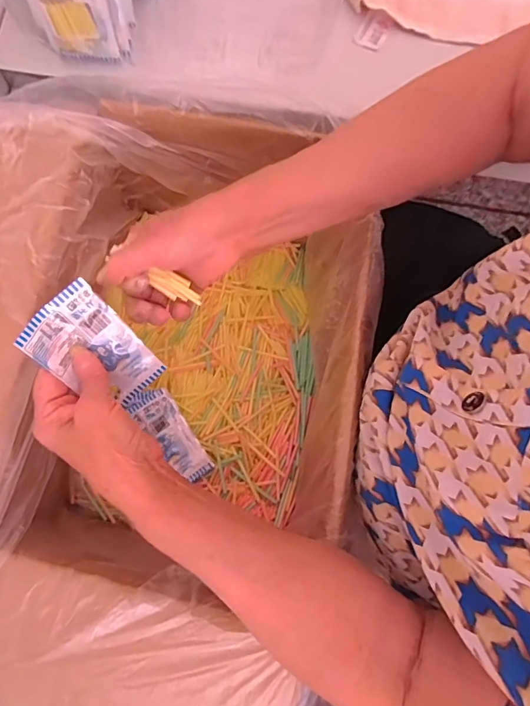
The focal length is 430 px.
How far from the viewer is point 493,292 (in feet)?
1.017

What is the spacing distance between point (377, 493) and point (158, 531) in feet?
0.524

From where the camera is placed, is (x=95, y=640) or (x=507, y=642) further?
(x=95, y=640)

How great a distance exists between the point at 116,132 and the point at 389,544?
1.330 feet

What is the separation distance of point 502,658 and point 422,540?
0.072 m

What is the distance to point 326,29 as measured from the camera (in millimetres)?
466

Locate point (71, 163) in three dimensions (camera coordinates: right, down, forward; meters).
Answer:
(-0.158, -0.150, 0.339)

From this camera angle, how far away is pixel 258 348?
0.527 m

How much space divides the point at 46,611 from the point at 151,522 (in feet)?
0.338

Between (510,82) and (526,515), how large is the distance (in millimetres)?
251

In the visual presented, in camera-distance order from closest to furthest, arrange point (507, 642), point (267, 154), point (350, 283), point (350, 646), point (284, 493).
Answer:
point (507, 642)
point (350, 646)
point (350, 283)
point (267, 154)
point (284, 493)

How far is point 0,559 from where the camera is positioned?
0.913 ft

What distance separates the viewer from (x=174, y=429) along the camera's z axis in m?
0.466

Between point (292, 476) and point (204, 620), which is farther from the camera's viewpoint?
point (292, 476)

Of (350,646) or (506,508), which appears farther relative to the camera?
(350,646)

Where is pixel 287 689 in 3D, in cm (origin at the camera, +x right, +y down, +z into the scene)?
(1.2, 23.6, 29.3)

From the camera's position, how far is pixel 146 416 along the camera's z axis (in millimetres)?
457

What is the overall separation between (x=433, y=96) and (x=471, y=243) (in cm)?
26.5

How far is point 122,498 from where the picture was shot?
0.875ft

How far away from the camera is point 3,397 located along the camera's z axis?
0.283 metres

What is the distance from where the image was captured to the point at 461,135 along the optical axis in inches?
12.16

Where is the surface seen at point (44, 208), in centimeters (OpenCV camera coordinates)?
(-17.8, -11.2, 33.0)

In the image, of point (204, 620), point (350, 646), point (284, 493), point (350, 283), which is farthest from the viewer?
point (284, 493)
